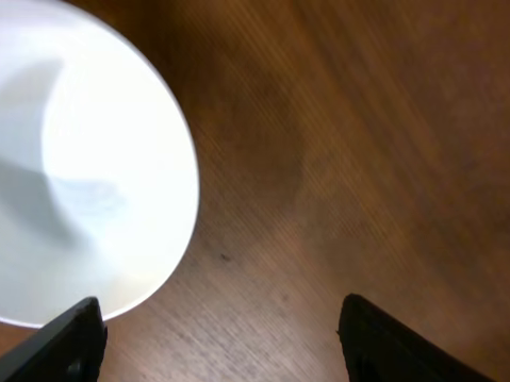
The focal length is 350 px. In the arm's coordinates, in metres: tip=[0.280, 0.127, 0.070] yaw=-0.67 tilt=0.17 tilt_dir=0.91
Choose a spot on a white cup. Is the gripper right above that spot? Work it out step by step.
White cup: at (40, 173)
Spot straight below the gripper: (224, 213)
Error right in the picture: about -0.089 m
Error up in the picture: about 0.020 m
Picture right, in the arm's axes = (cos(yaw), sin(yaw)) = (cos(-0.67), sin(-0.67)) = (0.784, -0.621)
Picture up, in the arm's axes = (-sin(yaw), cos(yaw)) = (0.621, 0.784)
Move = error right * picture right + error up * picture up = -0.089 * (0.784, -0.621) + 0.020 * (0.621, 0.784) = (-0.057, 0.071) m
New position = tip + move = (0.280, 0.127) + (-0.057, 0.071) = (0.223, 0.198) m
Distance to move = sqrt((-0.057)^2 + 0.071^2) = 0.091 m
Lined up (within 0.02 m)? 0.091 >= 0.02, so no
